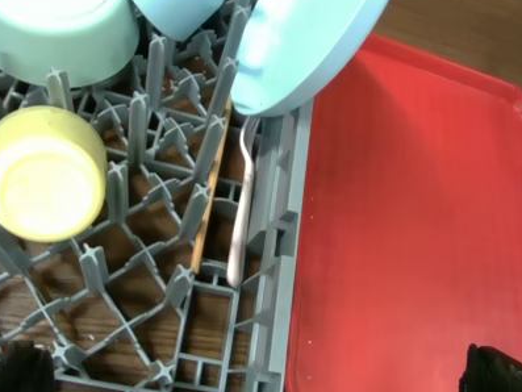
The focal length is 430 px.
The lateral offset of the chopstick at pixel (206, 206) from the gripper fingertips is 3 centimetres left.
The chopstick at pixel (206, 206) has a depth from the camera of 27 centimetres.
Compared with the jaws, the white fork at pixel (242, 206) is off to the left.
